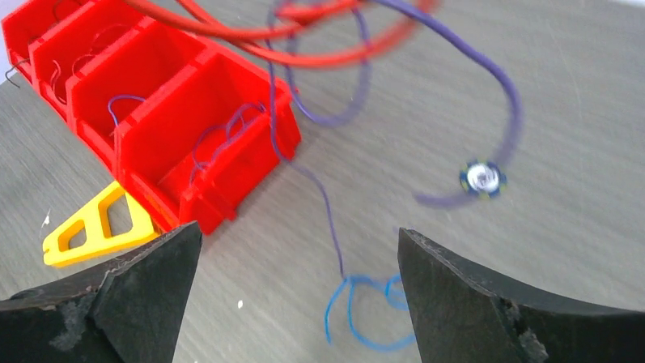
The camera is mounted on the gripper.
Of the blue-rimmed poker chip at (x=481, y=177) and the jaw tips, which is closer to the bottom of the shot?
The jaw tips

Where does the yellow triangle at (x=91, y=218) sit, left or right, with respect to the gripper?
Left

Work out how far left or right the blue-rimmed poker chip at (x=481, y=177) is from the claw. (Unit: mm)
Right 169 millimetres

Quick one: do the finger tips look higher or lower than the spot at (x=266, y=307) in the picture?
Higher

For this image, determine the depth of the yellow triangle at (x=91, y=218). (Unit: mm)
About 383 millimetres

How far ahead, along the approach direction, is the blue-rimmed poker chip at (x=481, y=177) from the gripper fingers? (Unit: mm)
About 138 millimetres

